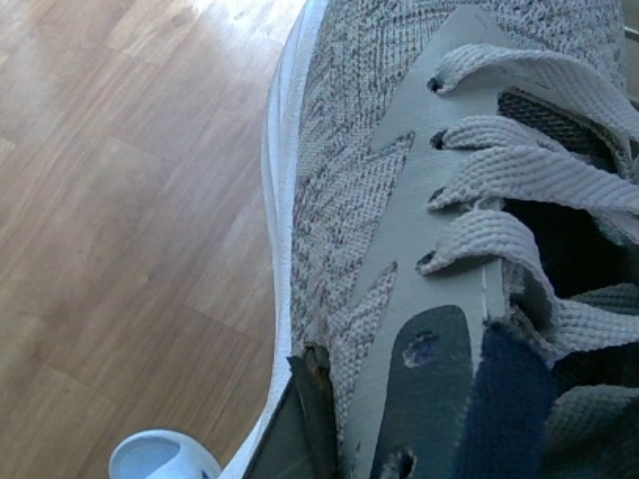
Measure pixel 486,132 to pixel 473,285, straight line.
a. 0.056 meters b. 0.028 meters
b
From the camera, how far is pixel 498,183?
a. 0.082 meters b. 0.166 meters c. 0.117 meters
a
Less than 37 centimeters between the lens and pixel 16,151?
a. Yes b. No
b
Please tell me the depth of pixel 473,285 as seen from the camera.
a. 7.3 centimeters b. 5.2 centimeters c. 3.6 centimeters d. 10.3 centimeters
a
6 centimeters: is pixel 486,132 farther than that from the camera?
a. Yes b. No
a
